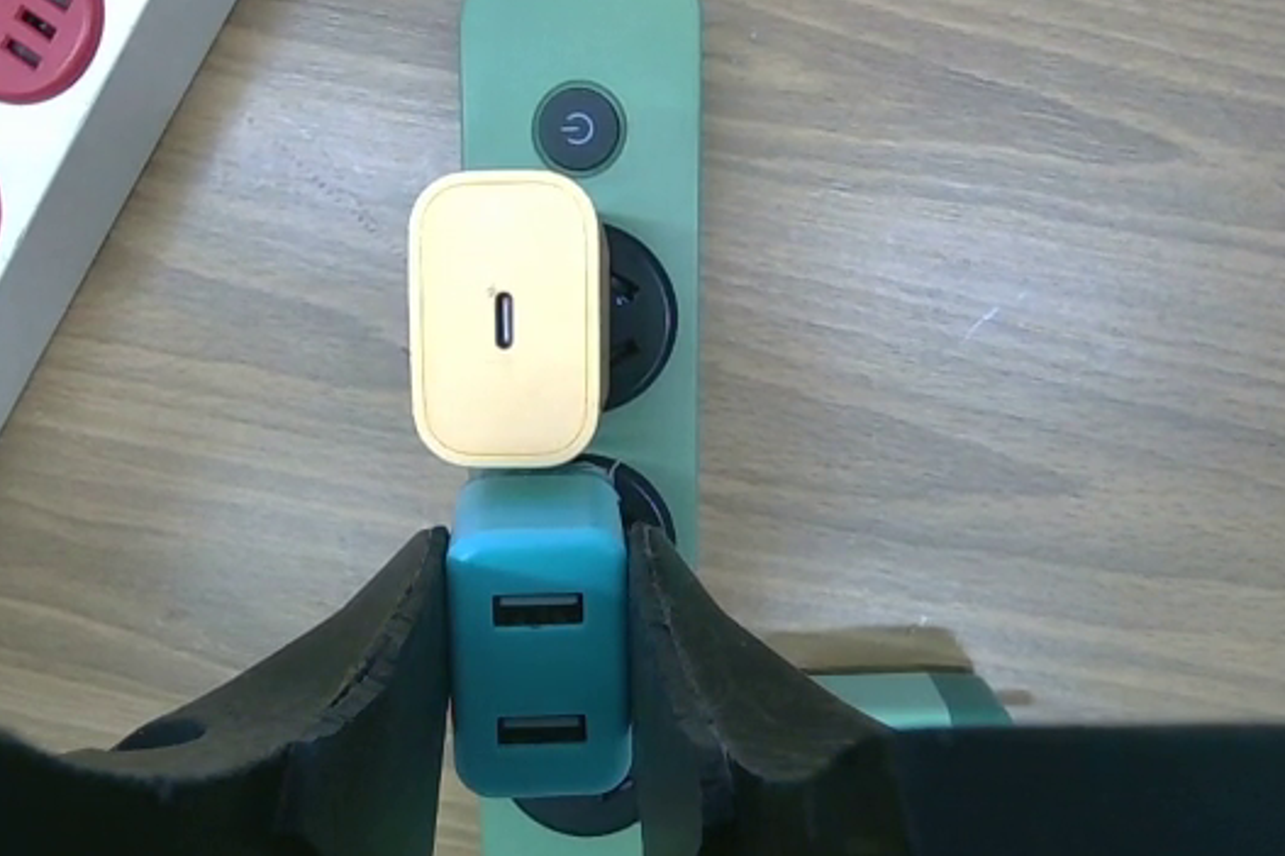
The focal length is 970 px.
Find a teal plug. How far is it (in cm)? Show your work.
Location: (537, 549)
Endpoints: (534, 472), (542, 797)
Size in the image = sqrt((542 - 534)^2 + (797 - 472)^2) = 325 px
Physical size ≈ 4.6 cm
Depth = focal length * physical size / size in the image = 970 * 4.6 / 325 = 13.7 cm
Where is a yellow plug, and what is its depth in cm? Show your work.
Location: (510, 286)
Endpoints: (509, 171), (509, 467)
Size in the image = 467 - 171 = 296 px
Physical size ≈ 4.2 cm
Depth = focal length * physical size / size in the image = 970 * 4.2 / 296 = 13.8 cm
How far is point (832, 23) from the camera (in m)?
0.200
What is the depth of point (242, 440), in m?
0.226
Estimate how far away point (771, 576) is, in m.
0.219
